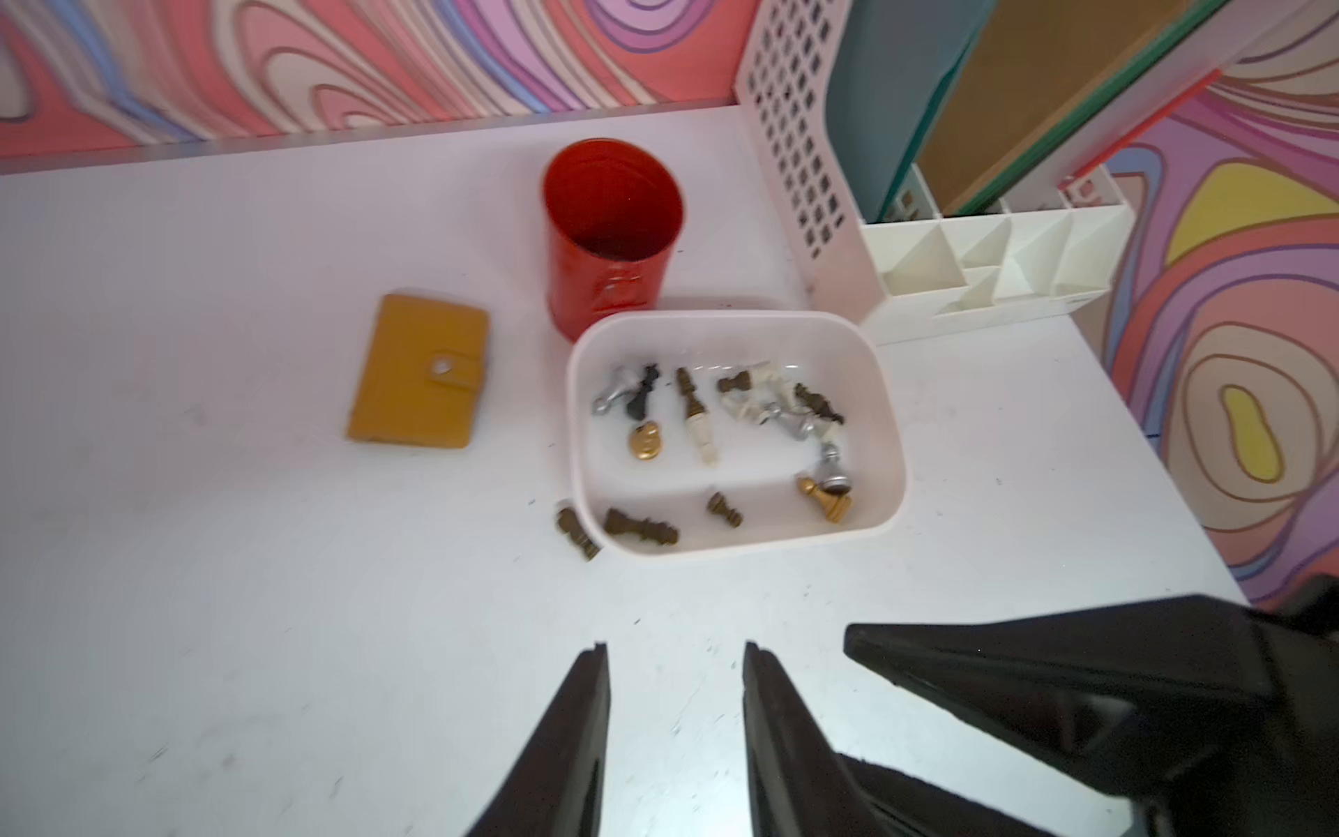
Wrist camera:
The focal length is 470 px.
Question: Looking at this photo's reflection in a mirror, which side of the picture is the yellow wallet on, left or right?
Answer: right

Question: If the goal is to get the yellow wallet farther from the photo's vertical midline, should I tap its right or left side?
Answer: right

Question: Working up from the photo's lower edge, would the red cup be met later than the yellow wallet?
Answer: yes

